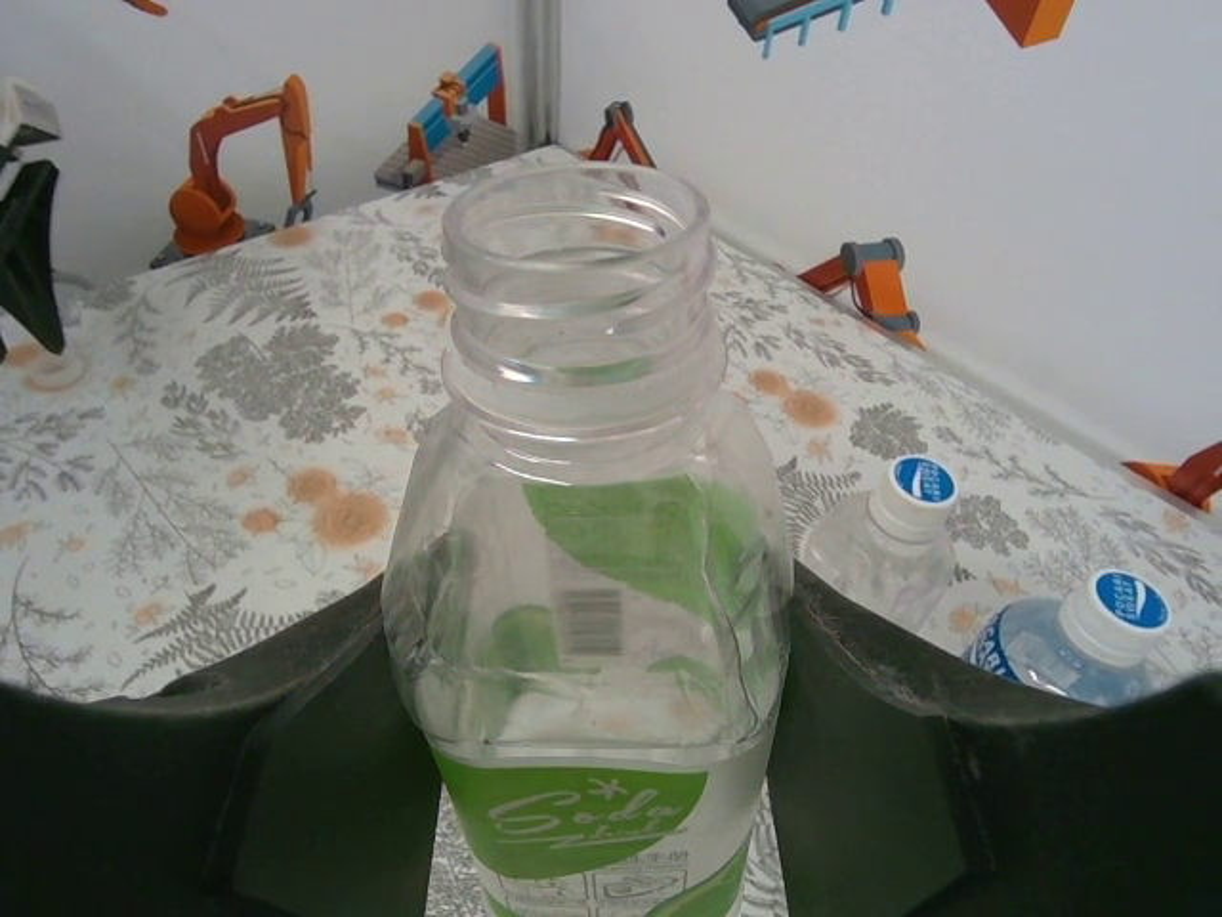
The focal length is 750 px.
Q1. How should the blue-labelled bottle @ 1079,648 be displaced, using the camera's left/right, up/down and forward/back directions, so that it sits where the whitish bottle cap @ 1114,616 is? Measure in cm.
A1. 0.5 centimeters to the right, then 1.5 centimeters up, then 1.1 centimeters back

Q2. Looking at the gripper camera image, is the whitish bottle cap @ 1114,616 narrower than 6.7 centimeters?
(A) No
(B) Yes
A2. B

